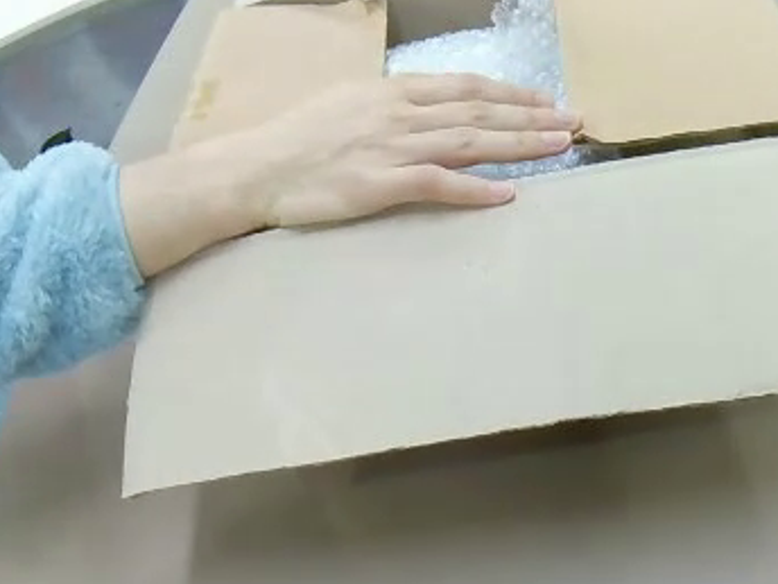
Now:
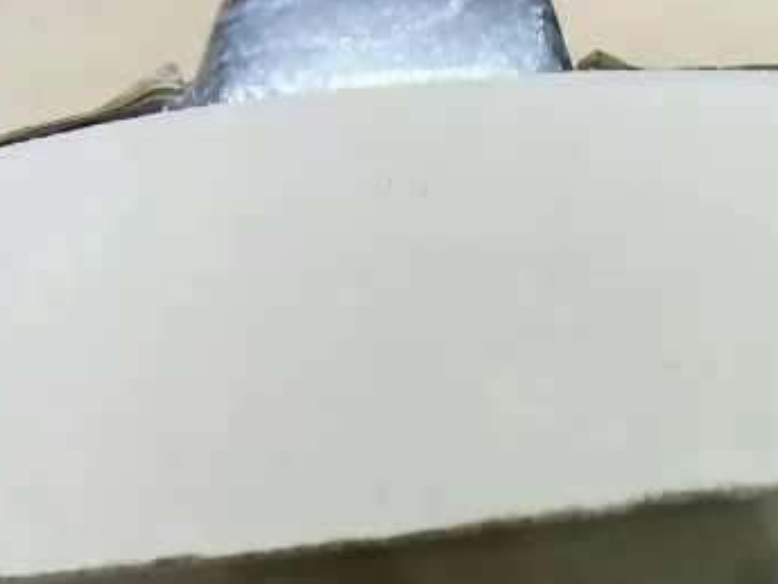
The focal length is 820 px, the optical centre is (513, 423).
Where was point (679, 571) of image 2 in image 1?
[655, 436]
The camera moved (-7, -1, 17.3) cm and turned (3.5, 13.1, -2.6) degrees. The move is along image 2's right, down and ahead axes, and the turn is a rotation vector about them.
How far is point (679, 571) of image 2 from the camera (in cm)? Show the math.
Same point in image 1: (655, 436)
Lens distortion: small
With the camera's turn undone = (655, 436) rotated by (-3.5, -13.1, 2.6) degrees = (464, 488)
Disparity in x = 464 - 679 = -215 px
Pixels from centre = 464 - 513 = -49 px
Depth = (focal length * move right - pixels from centre * move ahead) / disparity = (820 * (-7) - (-49) * 17.3) / (-215) = (-5740 - (-847.7)) / (-215) = -4892.3 / (-215) = 22.8 cm
